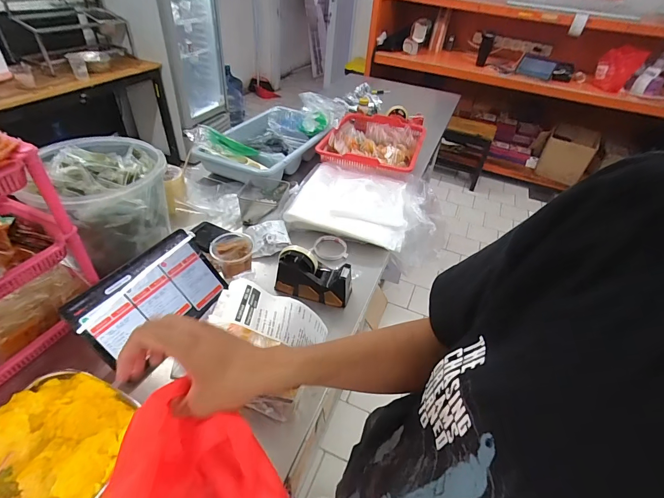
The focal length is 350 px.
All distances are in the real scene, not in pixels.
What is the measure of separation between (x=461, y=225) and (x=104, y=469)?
8.087 feet

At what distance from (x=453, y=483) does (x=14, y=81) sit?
2.60 metres

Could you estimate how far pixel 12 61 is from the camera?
2.04 meters

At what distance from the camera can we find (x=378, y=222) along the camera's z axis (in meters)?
0.93

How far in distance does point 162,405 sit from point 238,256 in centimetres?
42.7

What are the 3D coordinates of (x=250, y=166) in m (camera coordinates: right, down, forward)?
(-0.249, -0.252, 1.063)

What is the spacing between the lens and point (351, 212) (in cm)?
93.7

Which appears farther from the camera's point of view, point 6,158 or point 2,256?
point 2,256

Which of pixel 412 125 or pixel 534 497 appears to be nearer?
pixel 534 497

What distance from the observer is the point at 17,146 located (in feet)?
1.60

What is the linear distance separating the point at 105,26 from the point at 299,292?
2.52 metres

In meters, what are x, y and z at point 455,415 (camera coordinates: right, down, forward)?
(0.100, 0.135, 0.282)

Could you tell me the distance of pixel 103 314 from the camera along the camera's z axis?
578mm

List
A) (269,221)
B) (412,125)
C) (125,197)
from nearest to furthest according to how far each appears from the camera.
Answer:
(125,197), (269,221), (412,125)

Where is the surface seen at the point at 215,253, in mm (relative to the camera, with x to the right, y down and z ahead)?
(-234, 8, 703)

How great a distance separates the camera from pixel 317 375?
36.1cm

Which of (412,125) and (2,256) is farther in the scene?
(412,125)

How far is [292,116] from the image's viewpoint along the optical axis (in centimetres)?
130.8

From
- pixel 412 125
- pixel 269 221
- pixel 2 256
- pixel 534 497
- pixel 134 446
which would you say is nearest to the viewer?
pixel 134 446

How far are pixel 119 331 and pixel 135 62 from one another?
2.27 metres

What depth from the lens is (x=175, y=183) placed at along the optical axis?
926 mm

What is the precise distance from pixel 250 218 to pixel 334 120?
1.784 feet

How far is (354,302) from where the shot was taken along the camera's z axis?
0.76 meters
